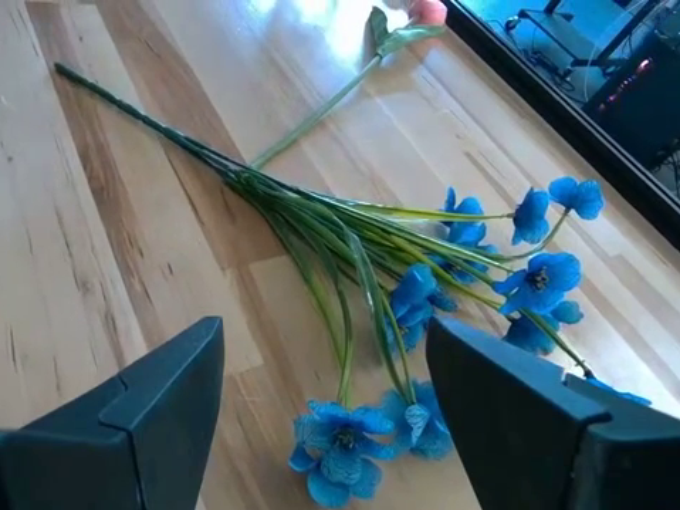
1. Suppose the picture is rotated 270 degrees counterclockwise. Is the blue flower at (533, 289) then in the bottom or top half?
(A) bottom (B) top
A
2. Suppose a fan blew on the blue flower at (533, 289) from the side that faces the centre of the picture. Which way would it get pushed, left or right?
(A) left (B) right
B
